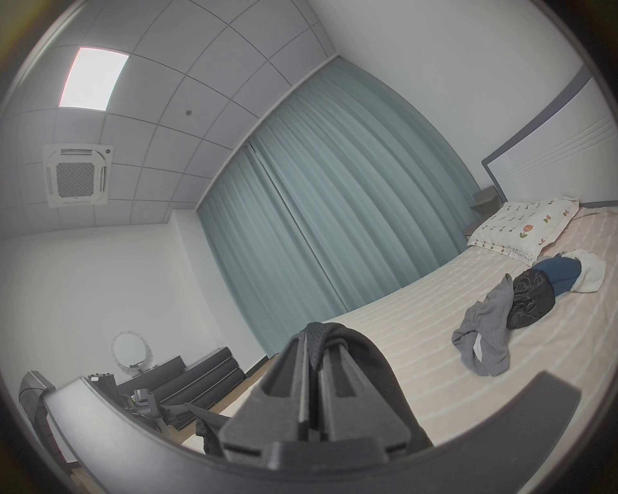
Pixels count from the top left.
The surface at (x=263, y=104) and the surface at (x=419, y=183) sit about 2.04 m from each other.
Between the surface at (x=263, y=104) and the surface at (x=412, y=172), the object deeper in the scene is the surface at (x=263, y=104).
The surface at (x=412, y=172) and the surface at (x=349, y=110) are 0.94 m apart.
